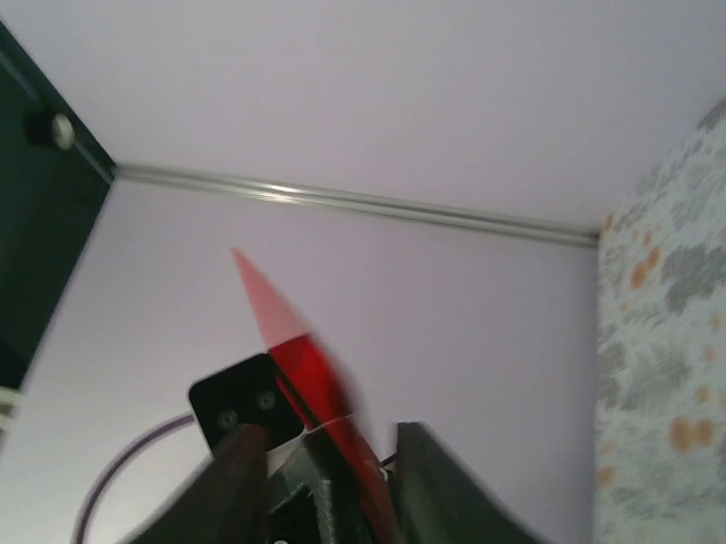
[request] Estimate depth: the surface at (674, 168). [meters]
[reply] Around 0.676 meters.
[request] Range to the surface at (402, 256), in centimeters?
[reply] About 90.3 centimeters.
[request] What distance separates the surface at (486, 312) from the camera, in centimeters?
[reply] Maybe 86.5 centimeters.
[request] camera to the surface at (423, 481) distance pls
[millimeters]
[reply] 70 millimeters from the camera.
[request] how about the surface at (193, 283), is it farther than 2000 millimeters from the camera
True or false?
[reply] False
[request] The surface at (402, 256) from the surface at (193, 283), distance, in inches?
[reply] It's about 15.1 inches.
